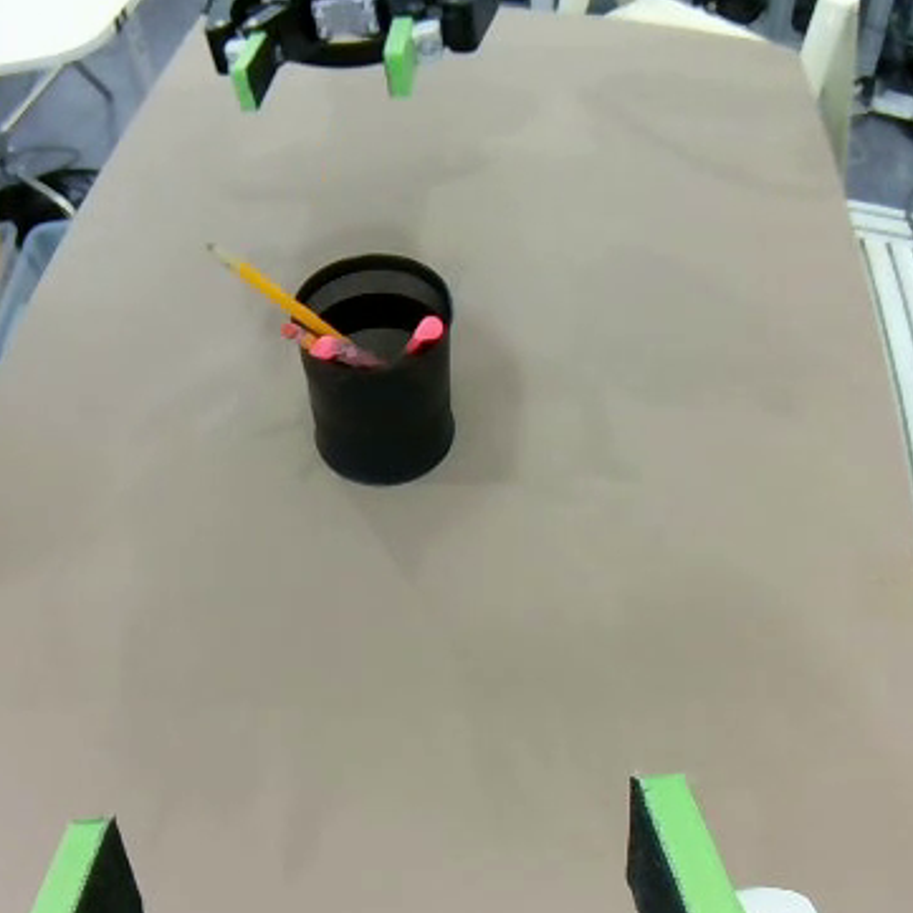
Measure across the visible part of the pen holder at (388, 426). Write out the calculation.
True size: about 12.6 cm
Edge pixels: (373, 256), (378, 483)
Size in the image = sqrt((378 - 373)^2 + (483 - 256)^2) = 227 px
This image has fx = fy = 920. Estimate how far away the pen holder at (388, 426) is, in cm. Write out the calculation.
Distance = focal length * true size / size in the image = 920 * 12.6 / 227 = 51.1 cm
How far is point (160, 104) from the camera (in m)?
0.739
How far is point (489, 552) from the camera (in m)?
0.493
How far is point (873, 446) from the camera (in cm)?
50.6
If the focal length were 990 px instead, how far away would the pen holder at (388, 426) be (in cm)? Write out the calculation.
Distance = focal length * true size / size in the image = 990 * 12.6 / 227 = 55.0 cm
